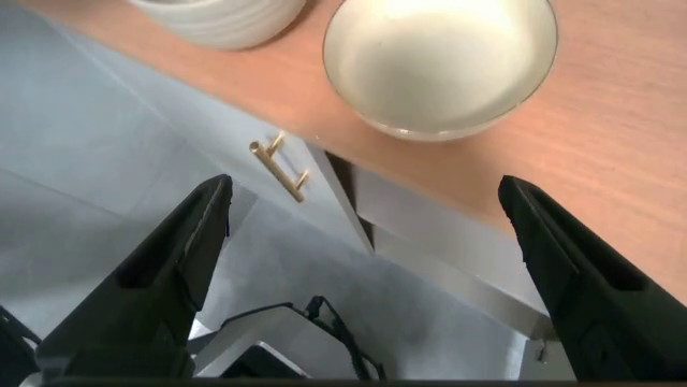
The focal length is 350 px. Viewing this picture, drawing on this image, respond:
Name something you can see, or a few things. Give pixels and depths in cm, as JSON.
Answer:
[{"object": "shallow bowl", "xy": [440, 59], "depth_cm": 24.8}]

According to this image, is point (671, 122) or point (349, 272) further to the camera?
point (349, 272)

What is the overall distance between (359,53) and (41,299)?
2.451 ft

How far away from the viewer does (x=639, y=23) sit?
0.789ft

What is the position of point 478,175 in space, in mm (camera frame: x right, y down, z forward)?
(82, -11, 212)

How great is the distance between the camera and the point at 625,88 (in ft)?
0.721

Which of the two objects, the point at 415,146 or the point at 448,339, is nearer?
the point at 415,146

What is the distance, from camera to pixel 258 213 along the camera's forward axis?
103.8 centimetres

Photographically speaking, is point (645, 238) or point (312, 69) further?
point (312, 69)

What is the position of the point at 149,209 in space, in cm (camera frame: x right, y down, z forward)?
(-41.2, 3.4, 74.5)

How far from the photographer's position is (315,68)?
0.261 metres

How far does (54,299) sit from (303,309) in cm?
53.5

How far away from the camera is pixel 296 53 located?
270 mm

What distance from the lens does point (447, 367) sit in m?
0.828

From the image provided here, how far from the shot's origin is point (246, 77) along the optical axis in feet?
0.877

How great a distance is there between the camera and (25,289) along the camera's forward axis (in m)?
0.608

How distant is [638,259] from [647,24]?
0.564ft

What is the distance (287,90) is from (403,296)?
0.742 metres
